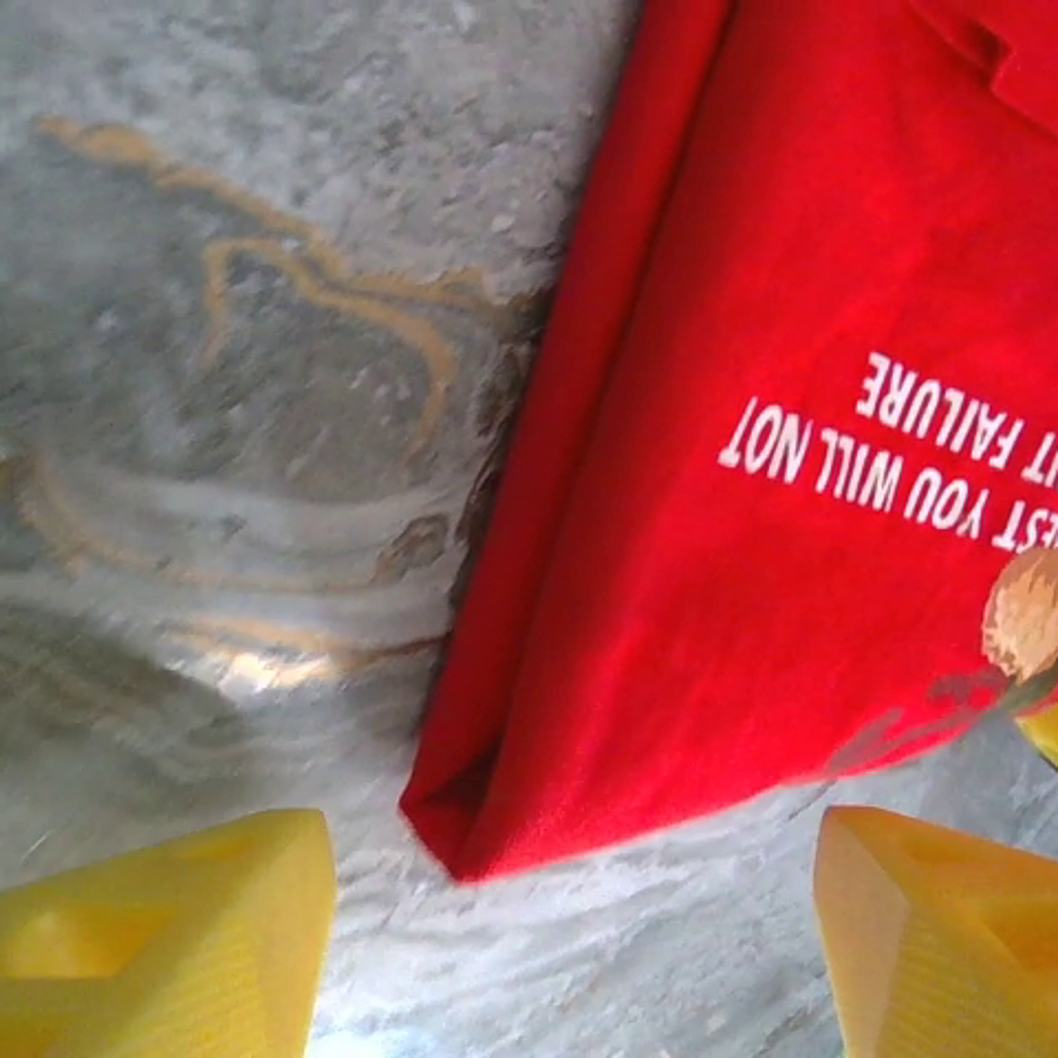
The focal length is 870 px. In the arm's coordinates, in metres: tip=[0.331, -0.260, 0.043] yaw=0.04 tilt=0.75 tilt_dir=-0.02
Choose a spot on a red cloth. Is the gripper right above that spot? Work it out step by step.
Red cloth: at (909, 254)
Going straight down, the gripper lands at: (466, 764)
Offset right in the image ~ 0.071 m
Offset up in the image ~ 0.052 m
Image right, in the arm's axes = (cos(yaw), sin(yaw)) = (cos(0.04), sin(0.04)) = (0.999, 0.040)
Image up, in the arm's axes = (-sin(yaw), cos(yaw)) = (-0.040, 0.999)
Move = offset right * image right + offset up * image up = 0.071 * (0.999, 0.040) + 0.052 * (-0.040, 0.999) = (0.069, 0.055) m
Goal = tip + move = (0.331, -0.260) + (0.069, 0.055) = (0.400, -0.205) m
Length of the move = sqrt(0.069**2 + 0.055**2) = 0.088 m
Lined up (within 0.02 m)? 0.088 >= 0.02, so no
